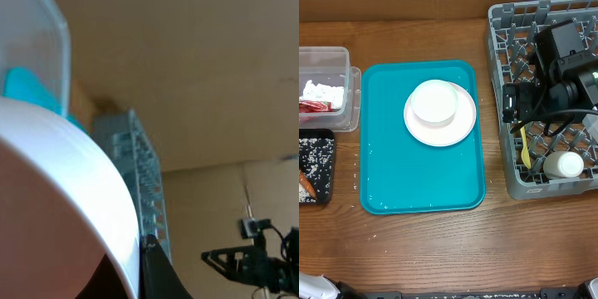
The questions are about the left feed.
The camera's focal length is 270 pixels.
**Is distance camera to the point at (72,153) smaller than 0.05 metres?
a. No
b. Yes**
a

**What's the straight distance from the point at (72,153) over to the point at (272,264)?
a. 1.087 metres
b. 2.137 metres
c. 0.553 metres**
c

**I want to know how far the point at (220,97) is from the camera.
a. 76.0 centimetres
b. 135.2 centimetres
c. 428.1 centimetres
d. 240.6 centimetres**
a

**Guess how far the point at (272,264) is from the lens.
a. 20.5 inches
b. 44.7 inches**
a

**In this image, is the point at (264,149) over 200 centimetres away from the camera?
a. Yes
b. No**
b

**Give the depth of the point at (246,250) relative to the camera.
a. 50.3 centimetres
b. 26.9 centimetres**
a

